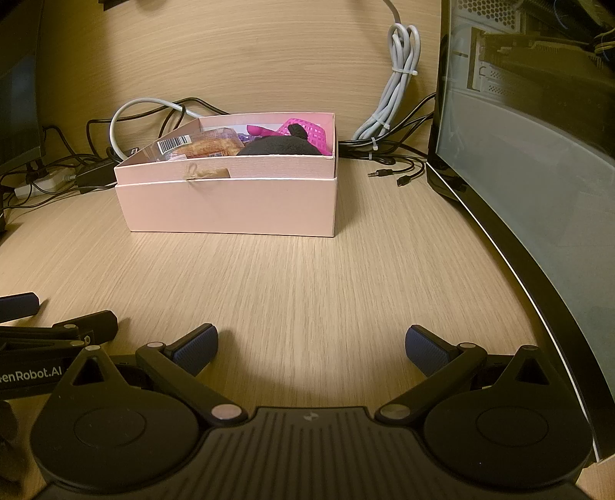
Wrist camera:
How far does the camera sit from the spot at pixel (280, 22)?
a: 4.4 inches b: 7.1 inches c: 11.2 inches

c

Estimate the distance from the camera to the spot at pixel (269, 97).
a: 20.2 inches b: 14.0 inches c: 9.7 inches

b

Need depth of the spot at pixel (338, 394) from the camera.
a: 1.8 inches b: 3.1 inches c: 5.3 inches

c

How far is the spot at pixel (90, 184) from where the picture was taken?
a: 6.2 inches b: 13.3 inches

b

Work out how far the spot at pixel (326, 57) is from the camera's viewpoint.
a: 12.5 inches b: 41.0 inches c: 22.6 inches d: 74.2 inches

a

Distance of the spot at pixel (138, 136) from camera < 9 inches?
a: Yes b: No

b

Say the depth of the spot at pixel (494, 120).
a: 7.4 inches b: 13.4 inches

a

